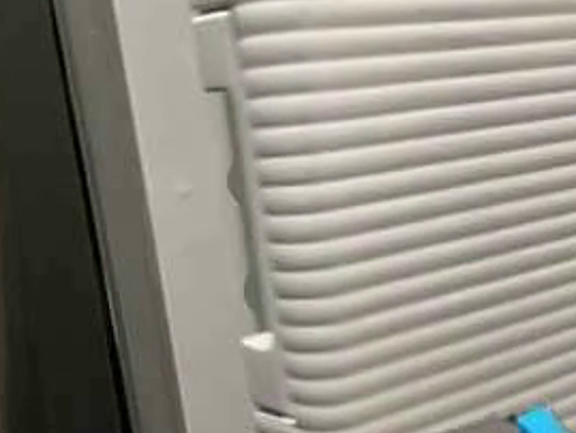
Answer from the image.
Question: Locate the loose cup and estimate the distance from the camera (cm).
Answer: not found

Question: Give the pixel coordinates of the ribbed door.
Answer: 437,219

Question: Could you estimate how far the spot at 422,341 is from the camera (cm)?
Answer: 23.9

Question: How far do you reckon the spot at 247,39 is from the spot at 568,185 (cm)?
Answer: 9.0

